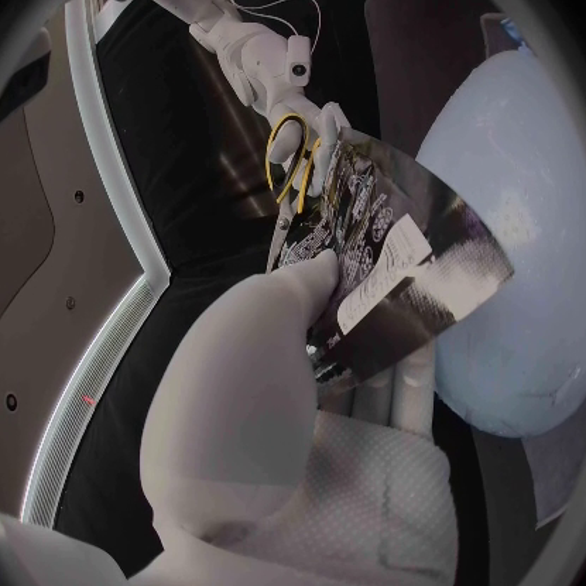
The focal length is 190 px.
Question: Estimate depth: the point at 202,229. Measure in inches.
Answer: 47.1 inches

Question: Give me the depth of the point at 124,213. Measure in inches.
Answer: 36.7 inches

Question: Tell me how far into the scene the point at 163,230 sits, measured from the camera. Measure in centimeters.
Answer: 118.2 centimeters

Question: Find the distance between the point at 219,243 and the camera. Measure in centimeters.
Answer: 126.3 centimeters

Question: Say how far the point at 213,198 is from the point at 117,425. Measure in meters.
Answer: 1.167 meters

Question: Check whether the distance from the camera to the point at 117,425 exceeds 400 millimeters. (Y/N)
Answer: Y

